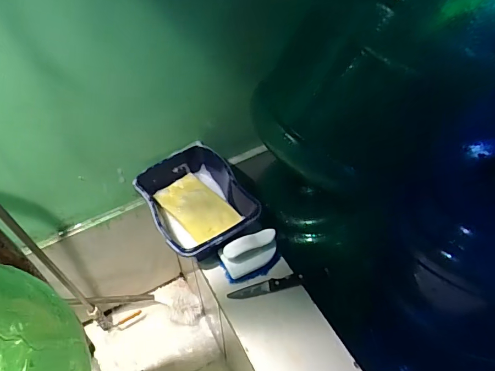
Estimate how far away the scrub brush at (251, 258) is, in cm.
61.5
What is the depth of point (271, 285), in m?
0.598
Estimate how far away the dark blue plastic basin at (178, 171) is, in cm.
67.3
